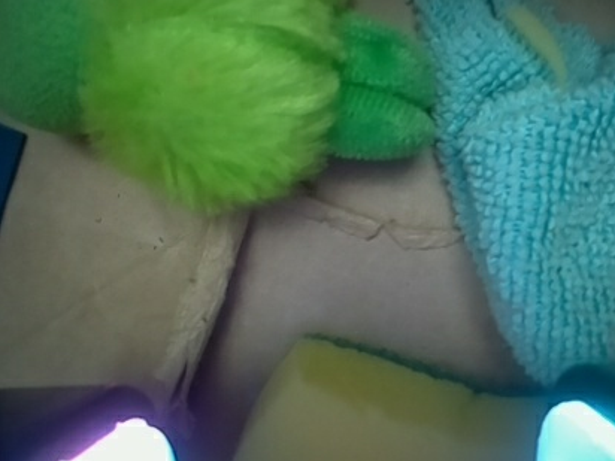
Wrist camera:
Operator: Relative to the camera, is pixel (x=581, y=331) nearer than pixel (x=251, y=243)? Write 1 for yes and 0 for no.
Robot: 1
Operator: Depth comparison between pixel (x=459, y=205) and pixel (x=26, y=32): which is farther?
Robot: pixel (x=459, y=205)
Operator: Estimate depth: pixel (x=167, y=52).
Robot: roughly 6.7 cm
Operator: Estimate the camera's range to pixel (x=106, y=3).
Robot: roughly 6.9 cm
Operator: How far does pixel (x=424, y=400) lie from the point of view of this shot?
Robot: roughly 8.4 cm
Operator: distance pixel (x=167, y=52) and pixel (x=106, y=3)
Robot: roughly 1.2 cm
